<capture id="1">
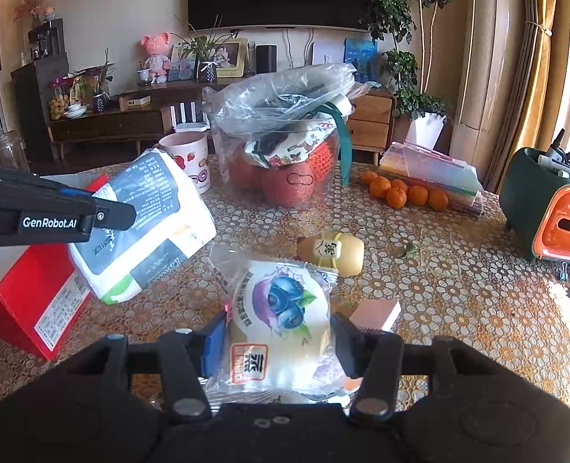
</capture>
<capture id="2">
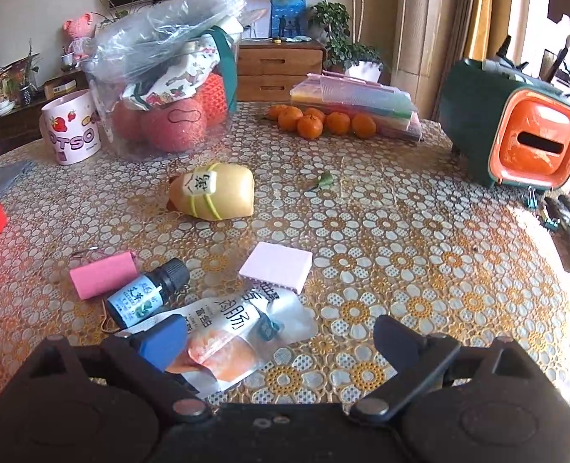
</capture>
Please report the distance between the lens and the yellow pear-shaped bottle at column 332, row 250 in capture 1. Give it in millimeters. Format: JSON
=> {"result_mm": 318}
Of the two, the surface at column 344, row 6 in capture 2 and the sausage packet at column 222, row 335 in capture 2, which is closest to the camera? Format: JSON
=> {"result": "sausage packet at column 222, row 335 in capture 2"}
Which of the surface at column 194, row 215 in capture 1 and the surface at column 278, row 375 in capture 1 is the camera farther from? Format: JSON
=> {"result": "surface at column 194, row 215 in capture 1"}
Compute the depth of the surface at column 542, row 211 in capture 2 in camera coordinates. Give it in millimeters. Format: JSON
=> {"result_mm": 292}
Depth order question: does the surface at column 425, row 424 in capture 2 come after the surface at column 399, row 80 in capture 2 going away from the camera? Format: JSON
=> {"result": false}
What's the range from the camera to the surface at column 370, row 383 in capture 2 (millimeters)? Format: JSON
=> {"result_mm": 157}
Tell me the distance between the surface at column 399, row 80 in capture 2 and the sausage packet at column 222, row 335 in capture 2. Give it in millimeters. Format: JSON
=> {"result_mm": 1658}
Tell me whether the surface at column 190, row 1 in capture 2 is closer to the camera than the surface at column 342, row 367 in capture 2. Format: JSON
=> {"result": false}
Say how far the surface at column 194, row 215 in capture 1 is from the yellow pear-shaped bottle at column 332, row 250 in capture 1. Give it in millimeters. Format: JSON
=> {"result_mm": 150}
